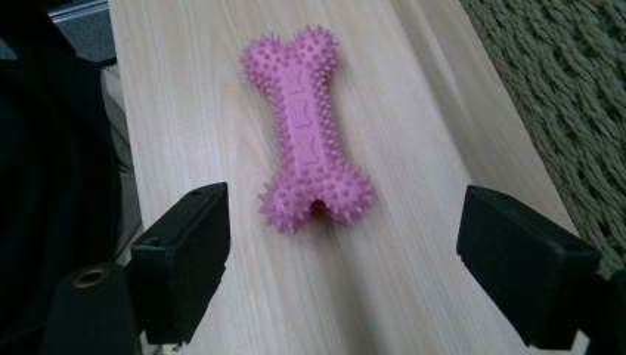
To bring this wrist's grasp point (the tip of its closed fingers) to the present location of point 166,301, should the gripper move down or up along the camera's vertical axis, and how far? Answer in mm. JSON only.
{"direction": "down", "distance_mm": 19}

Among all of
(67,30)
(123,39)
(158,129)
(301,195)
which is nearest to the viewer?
(301,195)

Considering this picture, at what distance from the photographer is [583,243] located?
6.5 cm

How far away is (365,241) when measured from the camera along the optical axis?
0.177 metres

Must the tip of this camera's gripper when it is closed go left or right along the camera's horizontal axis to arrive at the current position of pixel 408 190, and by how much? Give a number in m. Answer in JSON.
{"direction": "right", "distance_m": 0.046}

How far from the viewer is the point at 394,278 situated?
0.560ft

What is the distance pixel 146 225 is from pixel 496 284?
180mm

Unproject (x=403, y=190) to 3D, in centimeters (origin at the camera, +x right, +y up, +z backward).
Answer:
(5.2, -0.7, -18.4)

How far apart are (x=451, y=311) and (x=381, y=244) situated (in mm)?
48

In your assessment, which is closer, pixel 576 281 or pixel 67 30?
pixel 576 281

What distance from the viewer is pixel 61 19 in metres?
1.020

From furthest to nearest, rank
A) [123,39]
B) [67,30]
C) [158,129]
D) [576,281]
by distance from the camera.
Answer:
[67,30] → [123,39] → [158,129] → [576,281]

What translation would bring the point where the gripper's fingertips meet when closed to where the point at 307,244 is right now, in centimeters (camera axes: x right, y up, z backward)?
(-1.1, -3.1, -6.7)

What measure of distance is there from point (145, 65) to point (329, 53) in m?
0.130

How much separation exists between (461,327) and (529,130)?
118mm

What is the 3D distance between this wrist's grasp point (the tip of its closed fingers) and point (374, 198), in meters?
0.076

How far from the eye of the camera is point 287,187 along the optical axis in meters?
0.159

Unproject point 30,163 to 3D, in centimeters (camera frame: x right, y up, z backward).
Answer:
(-21.0, 1.0, -23.7)

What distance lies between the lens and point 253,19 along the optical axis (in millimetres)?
225

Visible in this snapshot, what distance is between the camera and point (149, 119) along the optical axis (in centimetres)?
20.8

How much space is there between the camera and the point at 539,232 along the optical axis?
2.70 inches

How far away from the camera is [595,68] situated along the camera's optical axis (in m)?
0.141

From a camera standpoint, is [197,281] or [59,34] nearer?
[197,281]

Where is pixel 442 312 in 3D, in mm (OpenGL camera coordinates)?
(67, -70, -165)

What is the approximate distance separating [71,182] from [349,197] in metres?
0.232

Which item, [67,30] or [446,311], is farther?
[67,30]

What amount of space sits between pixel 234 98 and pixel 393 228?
0.421 feet
